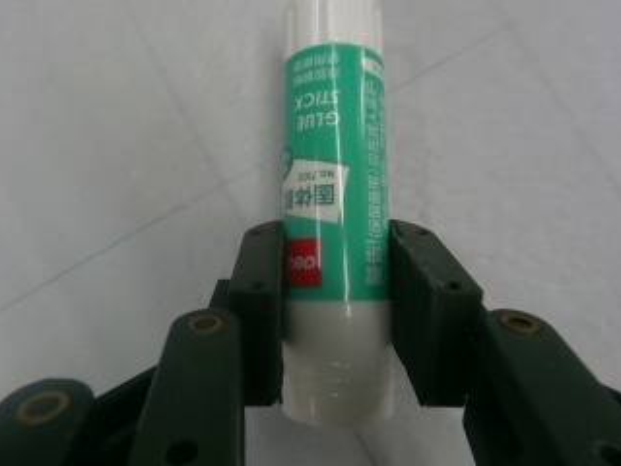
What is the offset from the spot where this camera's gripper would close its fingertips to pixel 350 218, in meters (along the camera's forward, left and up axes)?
(-0.026, -0.003, 0.011)

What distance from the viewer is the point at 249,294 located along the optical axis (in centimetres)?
7.0

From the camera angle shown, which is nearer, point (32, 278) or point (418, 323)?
point (418, 323)

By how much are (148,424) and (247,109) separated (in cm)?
10.9

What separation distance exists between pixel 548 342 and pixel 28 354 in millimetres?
148

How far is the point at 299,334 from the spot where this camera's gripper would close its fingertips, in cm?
2.9

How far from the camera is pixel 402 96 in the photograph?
0.438ft

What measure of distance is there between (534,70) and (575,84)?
0.012 meters

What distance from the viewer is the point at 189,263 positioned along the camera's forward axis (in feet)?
0.443

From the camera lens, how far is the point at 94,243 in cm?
13.5

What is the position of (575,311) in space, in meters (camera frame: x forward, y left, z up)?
(0.128, -0.080, -0.024)

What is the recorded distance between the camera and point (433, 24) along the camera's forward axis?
0.431ft

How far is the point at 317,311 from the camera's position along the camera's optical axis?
0.281 ft

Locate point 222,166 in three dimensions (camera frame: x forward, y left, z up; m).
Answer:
(0.136, 0.029, 0.022)

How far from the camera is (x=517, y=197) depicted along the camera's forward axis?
0.426ft

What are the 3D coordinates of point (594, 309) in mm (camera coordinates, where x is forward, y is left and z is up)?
(128, -85, -23)

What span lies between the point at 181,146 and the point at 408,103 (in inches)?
2.91

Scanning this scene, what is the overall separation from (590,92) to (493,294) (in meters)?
0.067

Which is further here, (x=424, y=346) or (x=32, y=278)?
(x=32, y=278)

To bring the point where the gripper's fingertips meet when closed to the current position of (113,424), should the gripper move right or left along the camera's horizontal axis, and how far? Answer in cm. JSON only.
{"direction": "left", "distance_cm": 3.5}

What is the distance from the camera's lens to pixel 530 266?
0.130 meters

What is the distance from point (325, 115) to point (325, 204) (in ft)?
0.066

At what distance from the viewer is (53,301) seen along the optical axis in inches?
5.29

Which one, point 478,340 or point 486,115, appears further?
point 486,115

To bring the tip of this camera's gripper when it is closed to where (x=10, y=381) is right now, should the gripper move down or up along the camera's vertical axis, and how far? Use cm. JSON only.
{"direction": "down", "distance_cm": 4.0}
